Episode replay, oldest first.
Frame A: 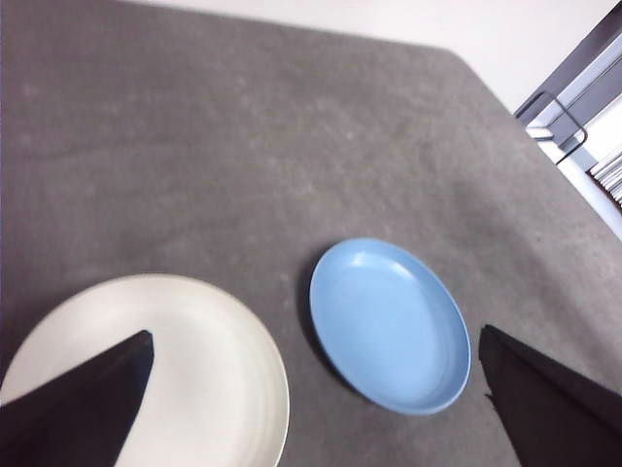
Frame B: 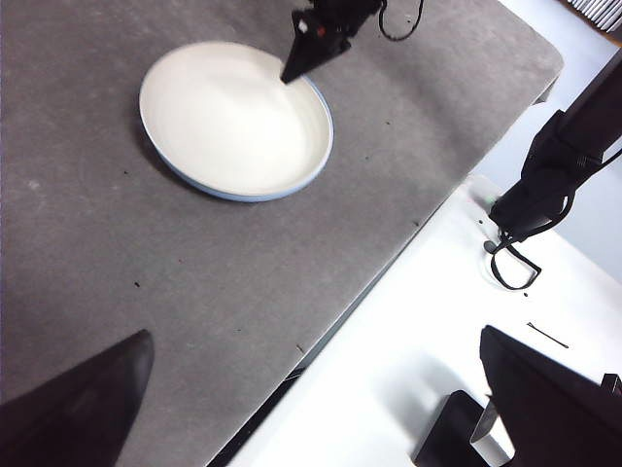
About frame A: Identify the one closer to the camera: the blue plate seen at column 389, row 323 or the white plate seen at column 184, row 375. The white plate is nearer the lens.
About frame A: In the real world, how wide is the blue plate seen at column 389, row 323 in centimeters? I'd estimate 20.2 centimetres.
